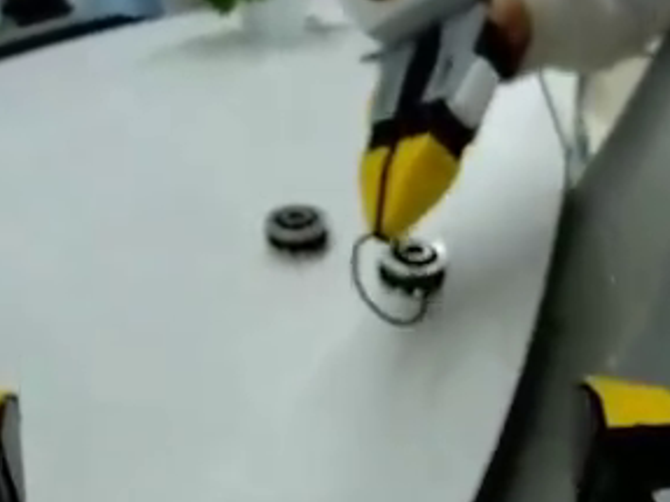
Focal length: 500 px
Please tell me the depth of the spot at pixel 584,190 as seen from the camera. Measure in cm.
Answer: about 39.2 cm
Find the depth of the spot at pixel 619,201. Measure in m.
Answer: about 0.321 m
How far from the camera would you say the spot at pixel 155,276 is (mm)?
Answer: about 302 mm
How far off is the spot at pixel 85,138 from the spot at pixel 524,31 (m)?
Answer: about 0.459 m
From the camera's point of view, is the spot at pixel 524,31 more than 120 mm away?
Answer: yes
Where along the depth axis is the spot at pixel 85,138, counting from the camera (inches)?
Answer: about 19.5 in
